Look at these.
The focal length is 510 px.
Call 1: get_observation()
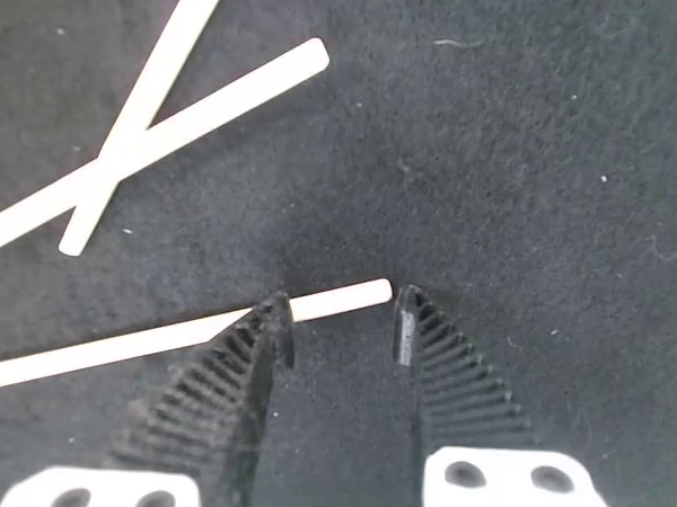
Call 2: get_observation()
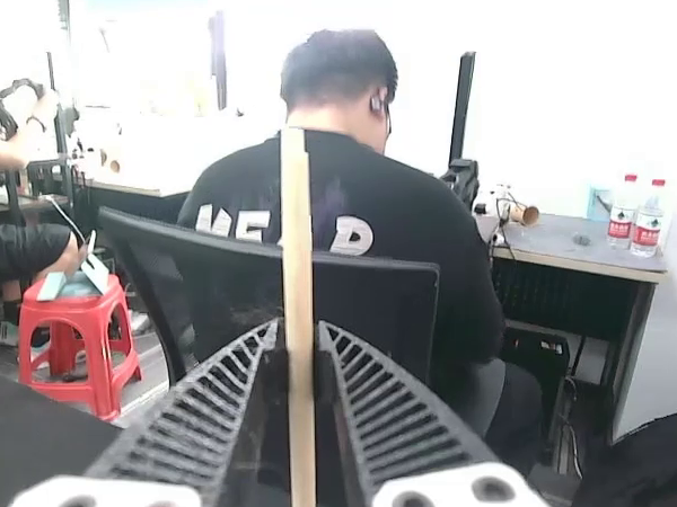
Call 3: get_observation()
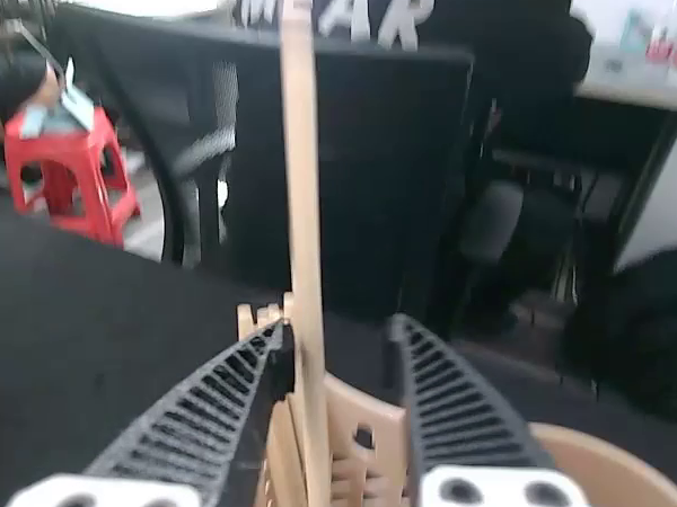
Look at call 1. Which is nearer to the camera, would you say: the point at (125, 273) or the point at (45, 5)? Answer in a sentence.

Comparing the point at (125, 273) and the point at (45, 5), the smaller distance from the camera belongs to the point at (45, 5).

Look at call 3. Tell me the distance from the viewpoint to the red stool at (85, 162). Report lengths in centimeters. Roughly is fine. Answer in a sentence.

From the lens, the red stool at (85, 162) is about 143 cm away.

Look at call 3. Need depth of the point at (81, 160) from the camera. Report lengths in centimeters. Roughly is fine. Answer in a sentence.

Along the camera's viewing axis, the point at (81, 160) is 142 cm out.

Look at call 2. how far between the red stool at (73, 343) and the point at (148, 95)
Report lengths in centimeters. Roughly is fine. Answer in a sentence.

The segment joining the red stool at (73, 343) and the point at (148, 95) has a length of 128 cm.

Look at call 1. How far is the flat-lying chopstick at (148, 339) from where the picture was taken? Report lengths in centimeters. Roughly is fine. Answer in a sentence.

The image puts the flat-lying chopstick at (148, 339) at a depth of 15 cm.

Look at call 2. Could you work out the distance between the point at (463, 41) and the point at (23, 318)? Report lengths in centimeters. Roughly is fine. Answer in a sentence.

A string stretched from the point at (463, 41) to the point at (23, 318) would measure 162 cm.

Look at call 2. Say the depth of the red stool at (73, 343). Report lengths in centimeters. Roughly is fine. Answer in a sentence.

Relative to the camera, the red stool at (73, 343) sits at a depth of 175 cm.

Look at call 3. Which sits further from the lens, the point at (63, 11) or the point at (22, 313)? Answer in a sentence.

Measured from the camera, the farther of the point at (22, 313) and the point at (63, 11) is the point at (63, 11).

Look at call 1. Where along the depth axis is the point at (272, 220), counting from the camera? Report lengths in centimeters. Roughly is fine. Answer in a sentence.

The camera sees the point at (272, 220) at a depth of 14 cm.

